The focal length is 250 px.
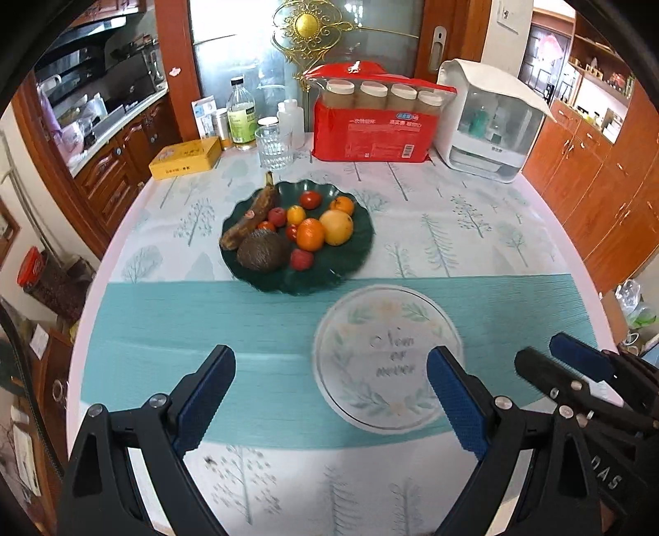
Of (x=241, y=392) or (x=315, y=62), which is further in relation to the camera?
(x=315, y=62)

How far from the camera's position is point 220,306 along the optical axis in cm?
33.3

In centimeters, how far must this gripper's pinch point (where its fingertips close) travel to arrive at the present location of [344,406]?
18.0

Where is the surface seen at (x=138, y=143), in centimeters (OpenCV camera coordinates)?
(-125.8, -90.1, 113.9)

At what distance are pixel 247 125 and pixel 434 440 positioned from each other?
2.346 ft

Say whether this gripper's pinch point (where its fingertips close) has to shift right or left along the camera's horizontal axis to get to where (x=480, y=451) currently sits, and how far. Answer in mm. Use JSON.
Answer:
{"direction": "right", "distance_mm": 48}

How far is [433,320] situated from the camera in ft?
1.091

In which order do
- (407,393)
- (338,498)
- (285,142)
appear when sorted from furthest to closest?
(285,142)
(407,393)
(338,498)

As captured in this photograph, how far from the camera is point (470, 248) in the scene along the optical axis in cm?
41.1

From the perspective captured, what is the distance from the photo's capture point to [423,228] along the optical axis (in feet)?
1.409

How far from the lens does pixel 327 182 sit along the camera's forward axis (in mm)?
491

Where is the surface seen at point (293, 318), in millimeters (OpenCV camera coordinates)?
(-45, 52, 329)

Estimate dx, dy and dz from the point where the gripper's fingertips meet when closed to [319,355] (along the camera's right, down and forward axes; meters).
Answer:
(-0.011, 0.059, 0.173)

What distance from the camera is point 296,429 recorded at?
9.94 inches

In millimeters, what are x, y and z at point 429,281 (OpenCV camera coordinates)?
(155, 3, 367)

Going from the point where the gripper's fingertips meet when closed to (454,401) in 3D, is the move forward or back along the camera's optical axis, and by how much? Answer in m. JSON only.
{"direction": "back", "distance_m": 0.051}

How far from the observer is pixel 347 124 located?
0.443 m

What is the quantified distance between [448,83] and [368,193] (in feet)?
1.265

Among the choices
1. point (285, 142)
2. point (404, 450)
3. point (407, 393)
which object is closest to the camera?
point (404, 450)

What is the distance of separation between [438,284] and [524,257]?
9.59 inches

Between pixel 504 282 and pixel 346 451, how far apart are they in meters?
0.372

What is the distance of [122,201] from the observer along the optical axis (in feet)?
3.617

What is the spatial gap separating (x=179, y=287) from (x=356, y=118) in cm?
44.9

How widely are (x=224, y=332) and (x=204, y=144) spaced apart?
488 millimetres

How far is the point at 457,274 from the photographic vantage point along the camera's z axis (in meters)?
0.377

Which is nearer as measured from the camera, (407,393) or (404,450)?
(404,450)

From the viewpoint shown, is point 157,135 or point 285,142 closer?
point 285,142
